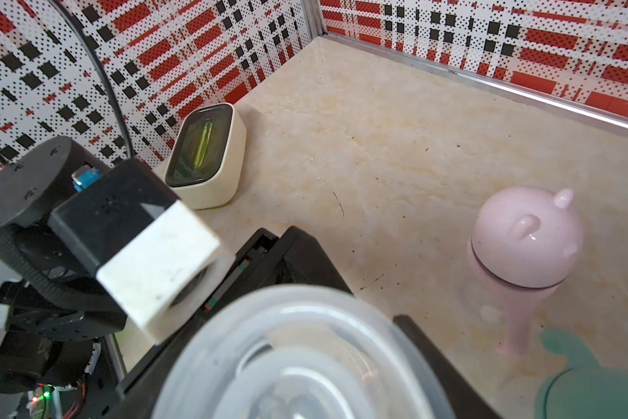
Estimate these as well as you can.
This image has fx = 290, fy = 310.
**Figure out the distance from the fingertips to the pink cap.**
The fingertips are 7.7 inches from the pink cap.

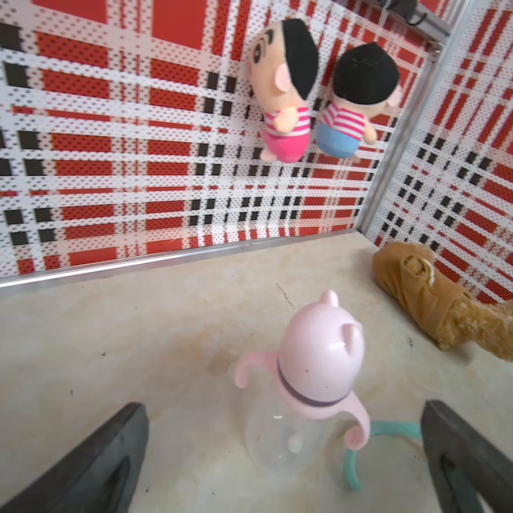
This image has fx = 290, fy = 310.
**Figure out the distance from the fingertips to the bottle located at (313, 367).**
The fingertips are 4.7 inches from the bottle located at (313, 367).

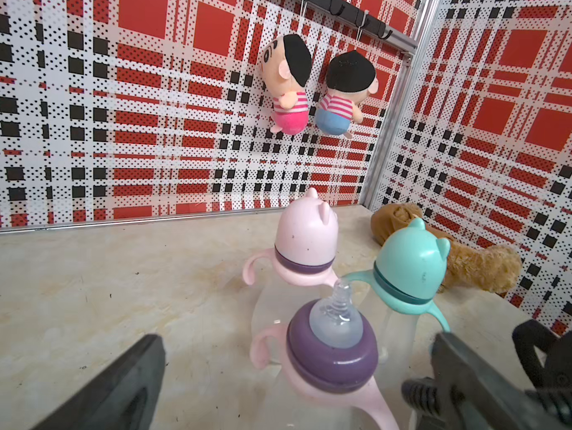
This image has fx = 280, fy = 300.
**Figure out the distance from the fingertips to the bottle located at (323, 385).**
The fingertips are 4.4 inches from the bottle located at (323, 385).

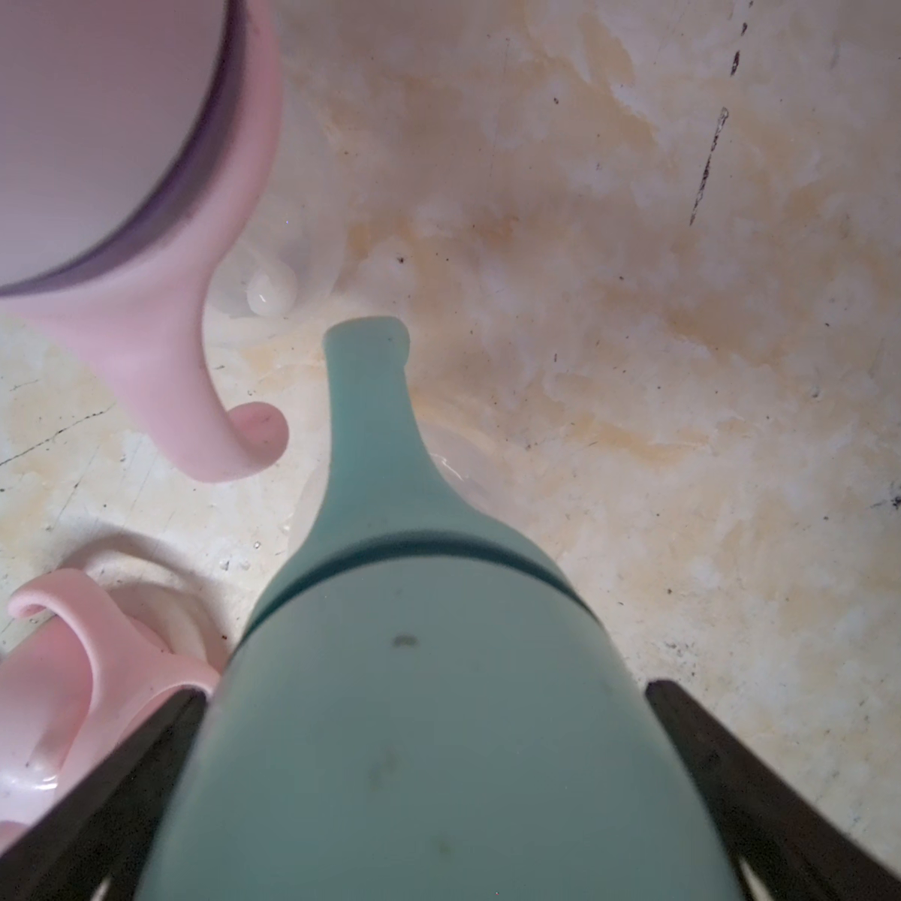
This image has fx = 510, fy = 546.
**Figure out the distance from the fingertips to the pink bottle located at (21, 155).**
The fingertips are 3.9 inches from the pink bottle located at (21, 155).

